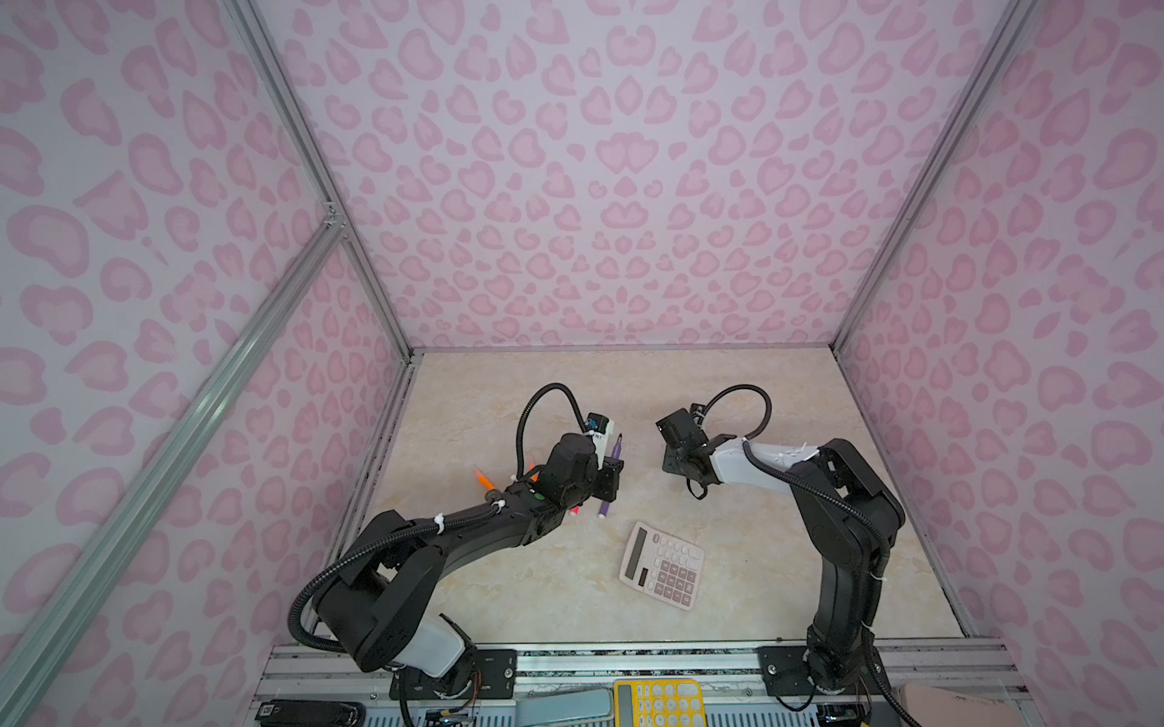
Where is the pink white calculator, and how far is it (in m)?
(665, 566), 0.844 m
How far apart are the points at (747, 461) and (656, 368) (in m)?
0.567
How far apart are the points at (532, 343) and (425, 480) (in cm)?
46.6
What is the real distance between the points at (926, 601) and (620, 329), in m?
0.864
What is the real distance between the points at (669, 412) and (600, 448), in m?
0.353
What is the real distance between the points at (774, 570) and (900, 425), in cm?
48.1
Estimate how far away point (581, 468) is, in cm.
68.6
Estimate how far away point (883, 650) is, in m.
0.777
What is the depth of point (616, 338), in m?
1.248
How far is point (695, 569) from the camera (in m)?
0.849
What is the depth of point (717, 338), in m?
1.255
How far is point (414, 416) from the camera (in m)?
1.102
